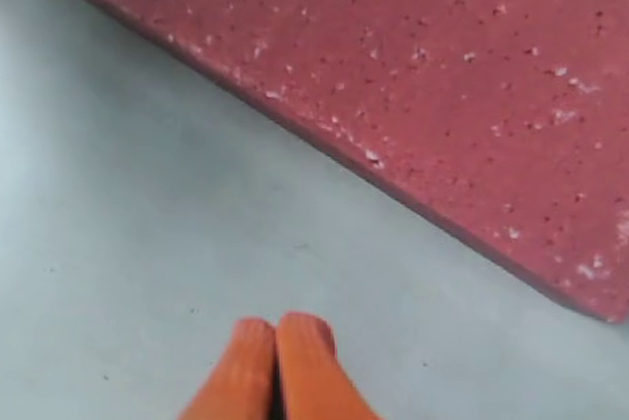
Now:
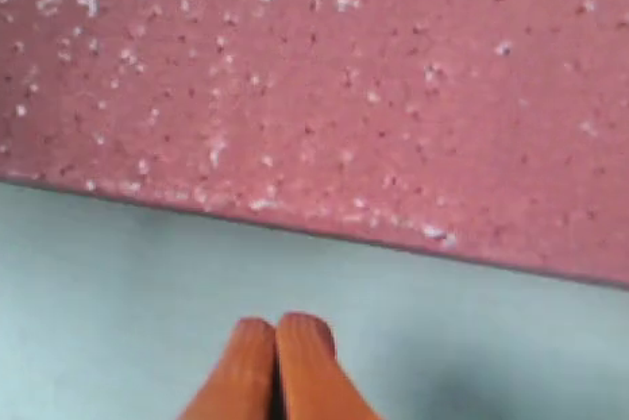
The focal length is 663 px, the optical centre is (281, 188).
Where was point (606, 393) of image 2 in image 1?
out of view
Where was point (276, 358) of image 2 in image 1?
on the gripper
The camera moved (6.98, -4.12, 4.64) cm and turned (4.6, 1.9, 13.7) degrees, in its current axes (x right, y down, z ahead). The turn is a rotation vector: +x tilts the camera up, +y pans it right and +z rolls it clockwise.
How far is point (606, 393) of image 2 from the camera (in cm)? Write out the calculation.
Same point in image 1: out of view, so can't triangulate
Depth ≈ 15.0 cm
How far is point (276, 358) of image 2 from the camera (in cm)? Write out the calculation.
Same point in image 1: it moves with the camera, so can't triangulate
Depth ≈ 9.8 cm
